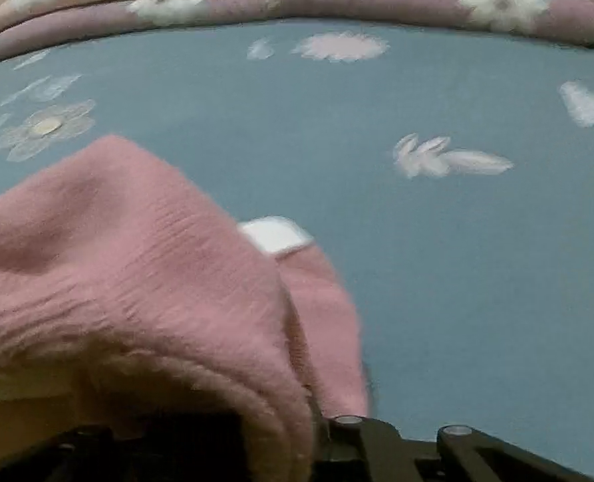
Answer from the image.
[INFO] the spot at (312,61) minus the spot at (409,89) depth: 112 mm
[INFO] which nearer the spot at (122,123) vs the bed at (491,251): the bed at (491,251)
[INFO] depth of the spot at (487,1): 790 mm
